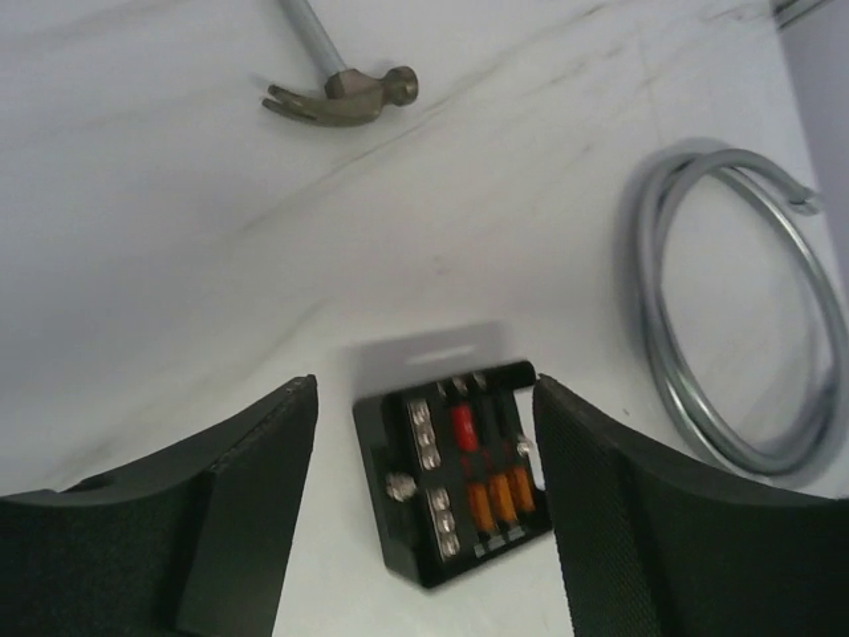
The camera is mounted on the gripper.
1. will need to grip the fuse box near x=458, y=470, how wide is it
The real width of the fuse box near x=458, y=470 is roughly 8.1 centimeters.
2. If I'm looking through this camera, how far away is the fuse box near x=458, y=470?
The photo places the fuse box near x=458, y=470 at a depth of 23.8 centimeters.
